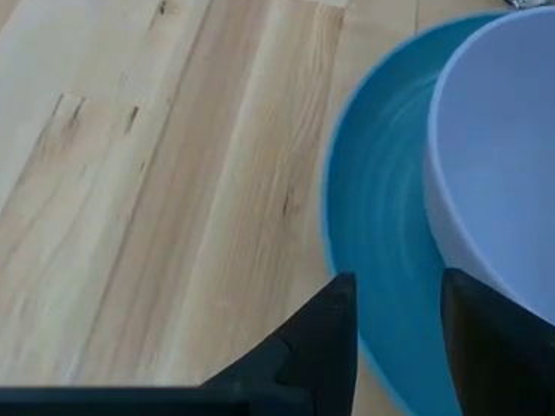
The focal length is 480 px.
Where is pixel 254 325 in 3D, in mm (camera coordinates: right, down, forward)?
(-9, 50, 209)

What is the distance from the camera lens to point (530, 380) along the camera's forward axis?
0.059 metres

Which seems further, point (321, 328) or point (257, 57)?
point (257, 57)

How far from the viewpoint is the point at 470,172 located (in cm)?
21.2

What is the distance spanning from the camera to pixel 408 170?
0.233m

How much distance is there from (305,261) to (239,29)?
0.145m

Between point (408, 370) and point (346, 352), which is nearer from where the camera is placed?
point (346, 352)

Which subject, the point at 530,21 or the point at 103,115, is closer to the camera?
the point at 530,21

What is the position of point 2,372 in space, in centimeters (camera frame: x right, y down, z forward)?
(-10.4, 6.3, 20.2)

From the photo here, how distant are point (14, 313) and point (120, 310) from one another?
4.0 cm

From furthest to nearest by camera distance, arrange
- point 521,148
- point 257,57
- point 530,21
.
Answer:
point 257,57 → point 521,148 → point 530,21

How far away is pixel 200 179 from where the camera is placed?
239mm

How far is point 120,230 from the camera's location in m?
0.228

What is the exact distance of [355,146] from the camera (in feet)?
0.727

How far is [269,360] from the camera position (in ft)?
0.218

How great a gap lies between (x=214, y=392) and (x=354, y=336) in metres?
0.056

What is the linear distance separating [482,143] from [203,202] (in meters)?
0.132

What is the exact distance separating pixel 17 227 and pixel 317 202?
0.132 m

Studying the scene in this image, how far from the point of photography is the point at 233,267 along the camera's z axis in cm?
22.0

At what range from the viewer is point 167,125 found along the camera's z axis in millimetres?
252

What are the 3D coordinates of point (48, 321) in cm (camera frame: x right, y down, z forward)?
(-9.1, 4.6, 21.0)

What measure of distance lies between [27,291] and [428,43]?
21.7cm

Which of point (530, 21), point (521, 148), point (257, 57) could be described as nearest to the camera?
point (530, 21)
